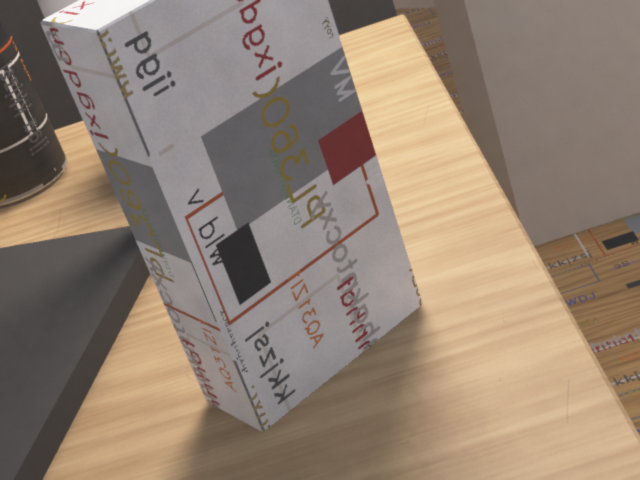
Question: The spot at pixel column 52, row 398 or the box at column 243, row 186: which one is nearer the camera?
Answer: The box at column 243, row 186

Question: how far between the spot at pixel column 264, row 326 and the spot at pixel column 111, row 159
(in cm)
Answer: 9 cm

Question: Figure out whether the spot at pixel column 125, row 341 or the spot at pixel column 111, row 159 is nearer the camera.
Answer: The spot at pixel column 111, row 159

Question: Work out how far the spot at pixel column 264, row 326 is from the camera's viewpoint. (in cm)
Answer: 49 cm

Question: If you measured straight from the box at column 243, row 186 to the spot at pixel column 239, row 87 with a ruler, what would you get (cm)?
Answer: 4 cm

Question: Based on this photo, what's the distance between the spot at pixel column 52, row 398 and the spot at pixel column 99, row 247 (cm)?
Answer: 13 cm

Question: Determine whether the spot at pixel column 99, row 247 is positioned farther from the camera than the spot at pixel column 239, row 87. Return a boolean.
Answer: True

